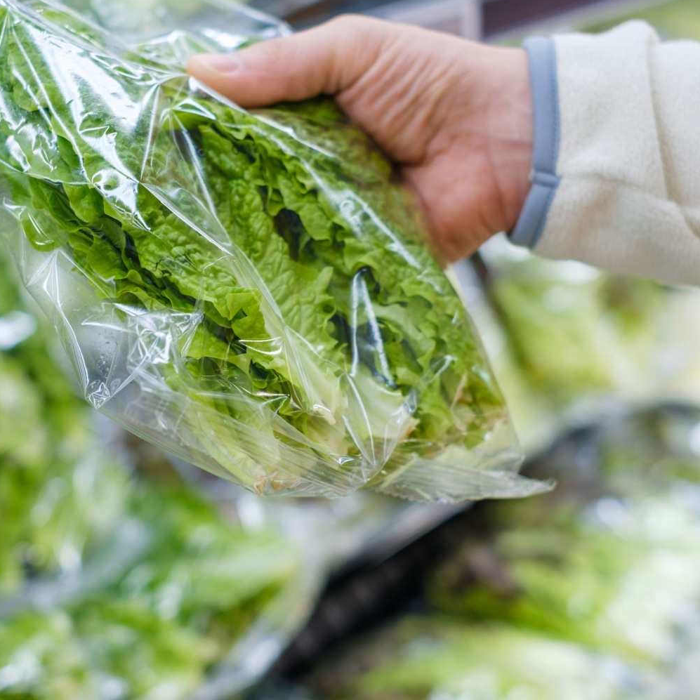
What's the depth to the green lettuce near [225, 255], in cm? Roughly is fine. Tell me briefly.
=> That's 32 centimetres.
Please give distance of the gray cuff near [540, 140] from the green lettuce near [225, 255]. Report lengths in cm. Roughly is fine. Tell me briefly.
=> 15 centimetres or so.
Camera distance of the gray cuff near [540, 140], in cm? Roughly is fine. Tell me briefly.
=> Roughly 40 centimetres.
